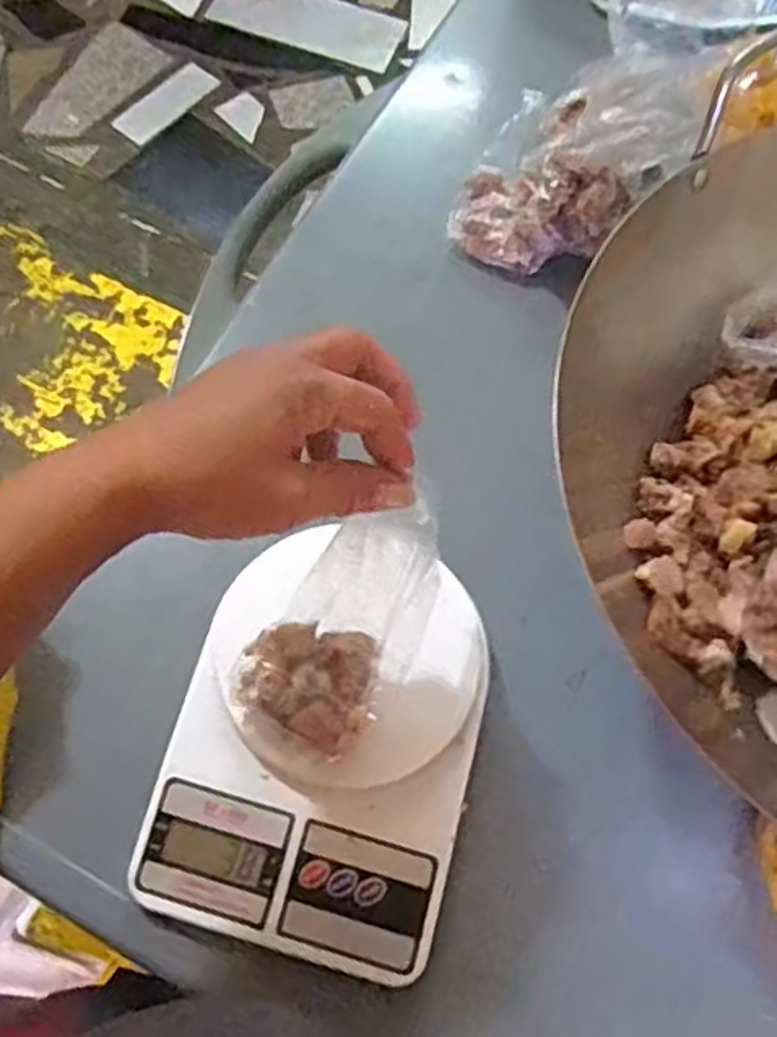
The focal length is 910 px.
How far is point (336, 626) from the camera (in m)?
0.42
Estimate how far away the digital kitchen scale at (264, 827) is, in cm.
46.8
